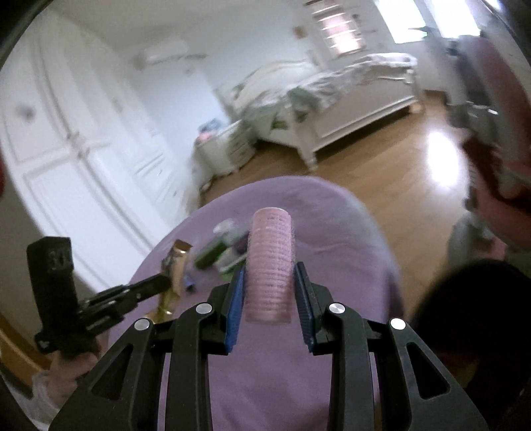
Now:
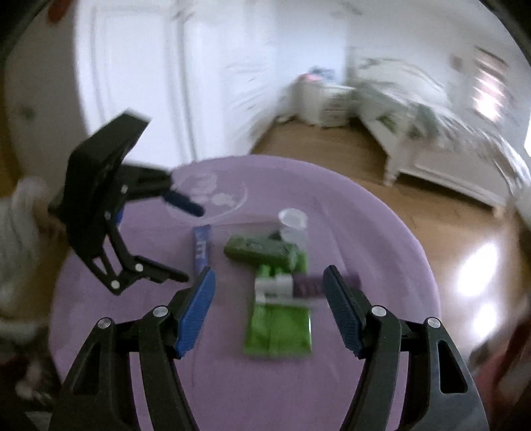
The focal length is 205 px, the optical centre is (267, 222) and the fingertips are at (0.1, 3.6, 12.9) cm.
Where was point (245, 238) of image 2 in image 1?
[202, 252]
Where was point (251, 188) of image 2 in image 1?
[198, 232]
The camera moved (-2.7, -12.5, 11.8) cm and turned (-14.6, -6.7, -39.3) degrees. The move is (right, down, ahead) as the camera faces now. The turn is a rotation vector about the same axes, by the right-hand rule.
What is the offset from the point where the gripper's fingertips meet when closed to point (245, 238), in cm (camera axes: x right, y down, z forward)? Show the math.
Same point in image 1: (202, 252)
Lens distortion: small
Without the rotation = (202, 252) rotated by (14.6, 6.7, 39.3) degrees = (238, 164)
Disparity in y = 164 − 238 = -74 px
Pixels from centre = 164 − 222 = -58 px
Depth = (focal length × move down − pixels from centre × move ahead) ÷ disparity = (205 × (-12.5) − (-58) × 11.8) ÷ (-74) = (-2562.5 − (-684.4)) ÷ (-74) = -1878.1 ÷ (-74) = 25.4 cm
Right of the camera = (x − centre x) × depth ÷ focal length = (245 − 267) × 25.4 ÷ 205 = -2.7 cm
Down from the camera = (y − centre y) × depth ÷ focal length = (238 − 222) × 25.4 ÷ 205 = 2.0 cm
Offset = (right, down, depth) − fingertips = (-2.7, 2.0, 25.4) − (0.1, 3.6, 12.9) = (-2.8, -1.6, 12.5) cm
Between the fingers? no
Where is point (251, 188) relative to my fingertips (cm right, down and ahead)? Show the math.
Same point in image 1: (198, 232)
Lens distortion: small
Without the rotation = (198, 232) rotated by (14.6, 6.7, 39.3) degrees = (246, 144)
Disparity in y = 144 − 188 = -44 px
Pixels from centre = 144 − 222 = -78 px
Depth = (focal length × move down − pixels from centre × move ahead) ÷ disparity = (205 × (-12.5) − (-78) × 11.8) ÷ (-44) = (-2562.5 − (-920.4)) ÷ (-44) = -1642.1 ÷ (-44) = 37.3 cm
Right of the camera = (x − centre x) × depth ÷ focal length = (251 − 267) × 37.3 ÷ 205 = -2.9 cm
Down from the camera = (y − centre y) × depth ÷ focal length = (188 − 222) × 37.3 ÷ 205 = -6.2 cm
Offset = (right, down, depth) − fingertips = (-2.9, -6.2, 37.3) − (0.1, 3.6, 12.9) = (-3.0, -9.8, 24.4) cm
Between the fingers? no
